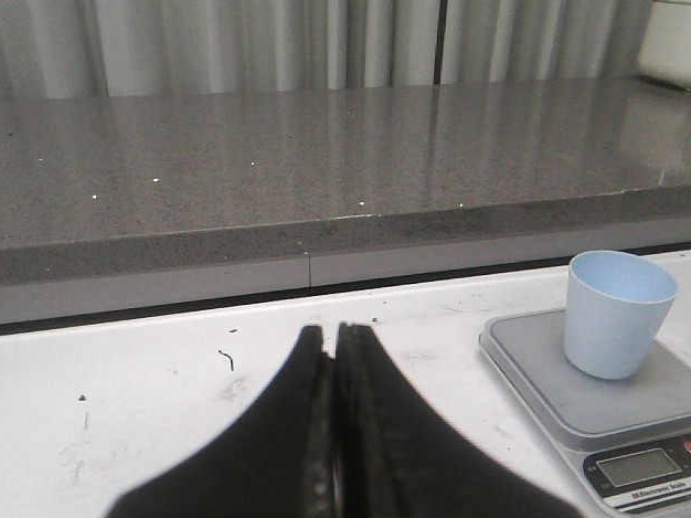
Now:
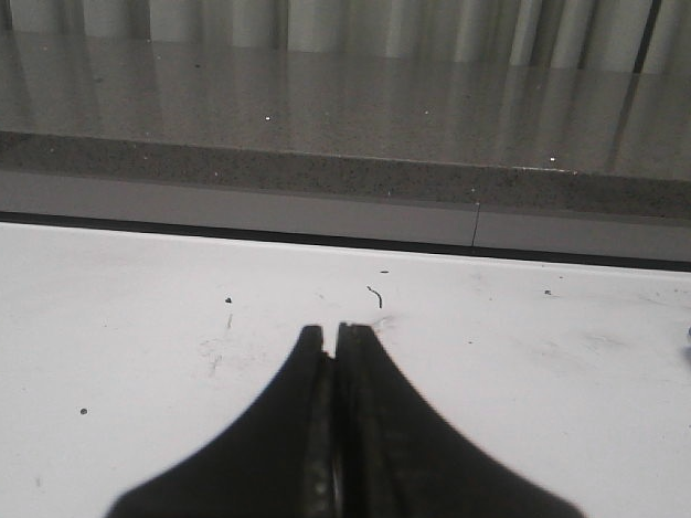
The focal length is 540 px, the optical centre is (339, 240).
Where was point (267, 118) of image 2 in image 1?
[94, 197]
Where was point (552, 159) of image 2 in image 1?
[362, 204]
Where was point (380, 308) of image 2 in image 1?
[232, 371]
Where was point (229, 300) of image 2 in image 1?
[82, 398]
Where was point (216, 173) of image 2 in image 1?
[48, 269]
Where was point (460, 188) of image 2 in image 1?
[288, 242]
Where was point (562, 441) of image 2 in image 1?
hidden
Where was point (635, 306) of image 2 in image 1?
[442, 318]
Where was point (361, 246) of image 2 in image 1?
[209, 306]
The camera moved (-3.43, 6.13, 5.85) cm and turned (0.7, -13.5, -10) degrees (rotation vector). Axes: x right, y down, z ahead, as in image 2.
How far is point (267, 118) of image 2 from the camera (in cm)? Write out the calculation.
In image 1: (94, 197)
Lens distortion: small
With the camera's turn undone = (94, 197) rotated by (-0.7, 13.5, 10) degrees = (244, 178)
Disparity in y = 178 - 118 = 60 px
Pixels from centre = 178 - 240 = -62 px
Depth = (focal length * move down - pixels from centre * move ahead) / disparity = (540 * 6.13 - (-62) * 5.85) / 60 = (3310.2 - (-362.7)) / 60 = 3672.9 / 60 = 61.2 cm
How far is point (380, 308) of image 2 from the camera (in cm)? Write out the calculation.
In image 1: (232, 371)
Lens distortion: small
With the camera's turn undone = (232, 371) rotated by (-0.7, 13.5, 10) degrees = (339, 366)
Disparity in y = 366 - 308 = 58 px
Pixels from centre = 366 - 240 = 126 px
Depth = (focal length * move down - pixels from centre * move ahead) / disparity = (540 * 6.13 - 126 * 5.85) / 58 = (3310.2 - 737.1) / 58 = 2573.1 / 58 = 44.4 cm
